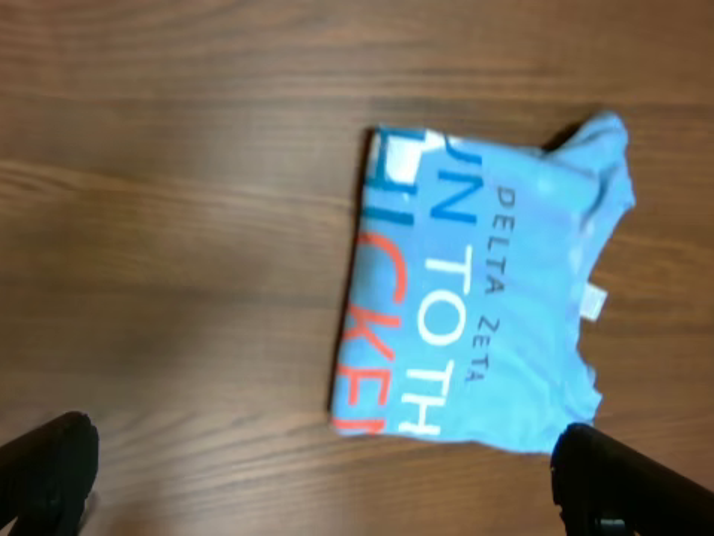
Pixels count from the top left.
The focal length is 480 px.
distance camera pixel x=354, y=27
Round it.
Estimated at 33 cm.

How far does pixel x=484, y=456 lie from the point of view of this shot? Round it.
Estimated at 42 cm.

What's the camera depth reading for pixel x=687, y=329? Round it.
Estimated at 47 cm.

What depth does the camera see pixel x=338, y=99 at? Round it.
The depth is 33 cm.

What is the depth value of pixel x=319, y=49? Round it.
Pixel x=319, y=49 sits about 32 cm away.

